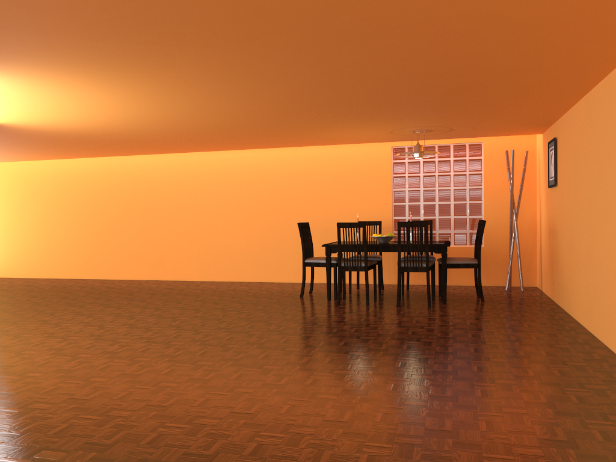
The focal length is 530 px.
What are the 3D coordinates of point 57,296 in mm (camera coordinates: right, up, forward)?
(-2839, -746, 6044)

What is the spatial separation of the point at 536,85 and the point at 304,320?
8.09 ft

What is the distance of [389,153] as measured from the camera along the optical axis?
6628 mm

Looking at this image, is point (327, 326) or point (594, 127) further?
point (327, 326)

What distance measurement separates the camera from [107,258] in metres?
7.73

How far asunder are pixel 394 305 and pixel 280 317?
3.85 ft

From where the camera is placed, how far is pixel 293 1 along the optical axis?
6.96ft

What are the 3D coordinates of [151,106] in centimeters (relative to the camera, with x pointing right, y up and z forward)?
(-118, 94, 403)

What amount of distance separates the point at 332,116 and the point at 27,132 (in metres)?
2.97

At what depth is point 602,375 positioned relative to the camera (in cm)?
280

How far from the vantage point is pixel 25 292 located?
650cm

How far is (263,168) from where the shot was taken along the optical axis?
7.07 m

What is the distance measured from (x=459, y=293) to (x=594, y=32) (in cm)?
363

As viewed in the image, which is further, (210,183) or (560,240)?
(210,183)

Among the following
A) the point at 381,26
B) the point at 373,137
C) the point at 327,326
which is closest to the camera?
the point at 381,26

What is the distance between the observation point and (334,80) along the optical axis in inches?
132

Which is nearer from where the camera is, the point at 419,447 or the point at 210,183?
the point at 419,447

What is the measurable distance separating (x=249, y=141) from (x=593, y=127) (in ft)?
11.4

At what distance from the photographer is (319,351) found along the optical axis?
341cm

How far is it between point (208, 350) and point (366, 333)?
1.16m

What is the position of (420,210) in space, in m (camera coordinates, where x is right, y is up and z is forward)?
(1.38, 0.26, 6.56)

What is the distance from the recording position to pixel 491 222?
20.8 feet

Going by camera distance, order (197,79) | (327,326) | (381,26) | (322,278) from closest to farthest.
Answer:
(381,26), (197,79), (327,326), (322,278)
